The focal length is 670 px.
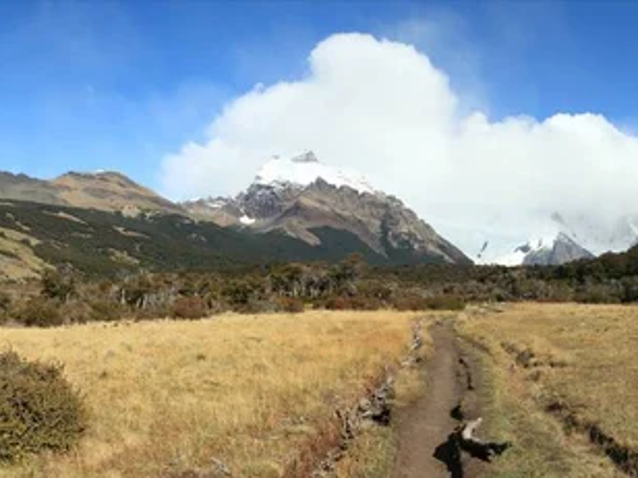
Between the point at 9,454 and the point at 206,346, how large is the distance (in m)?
22.2

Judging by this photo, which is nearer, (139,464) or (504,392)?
(139,464)

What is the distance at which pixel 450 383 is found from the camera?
2770cm

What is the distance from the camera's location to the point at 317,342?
1541 inches

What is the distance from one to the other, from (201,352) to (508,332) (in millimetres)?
25468

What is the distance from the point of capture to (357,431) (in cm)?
1867

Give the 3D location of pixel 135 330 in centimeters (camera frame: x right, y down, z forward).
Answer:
(-1341, 671, 4970)

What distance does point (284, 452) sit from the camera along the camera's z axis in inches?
619

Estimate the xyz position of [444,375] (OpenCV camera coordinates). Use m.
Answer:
(5.68, 6.17, 29.94)

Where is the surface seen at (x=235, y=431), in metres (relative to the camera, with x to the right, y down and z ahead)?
(-2.17, 5.03, 17.53)

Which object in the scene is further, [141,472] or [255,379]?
[255,379]

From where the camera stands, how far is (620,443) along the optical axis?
49.4ft

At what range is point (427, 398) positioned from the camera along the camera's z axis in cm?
2452

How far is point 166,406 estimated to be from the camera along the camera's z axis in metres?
20.1

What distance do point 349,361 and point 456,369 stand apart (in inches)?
206

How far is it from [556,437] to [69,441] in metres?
12.0

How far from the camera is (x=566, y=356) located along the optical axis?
30350mm

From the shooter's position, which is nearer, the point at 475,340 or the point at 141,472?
the point at 141,472

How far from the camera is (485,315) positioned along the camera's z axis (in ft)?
250

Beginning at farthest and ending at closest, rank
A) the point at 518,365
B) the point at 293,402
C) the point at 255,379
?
the point at 518,365 → the point at 255,379 → the point at 293,402

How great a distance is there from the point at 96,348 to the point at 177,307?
41.3 m

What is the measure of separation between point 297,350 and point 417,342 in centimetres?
1109

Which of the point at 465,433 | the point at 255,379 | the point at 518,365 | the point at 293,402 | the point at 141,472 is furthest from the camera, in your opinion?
the point at 518,365
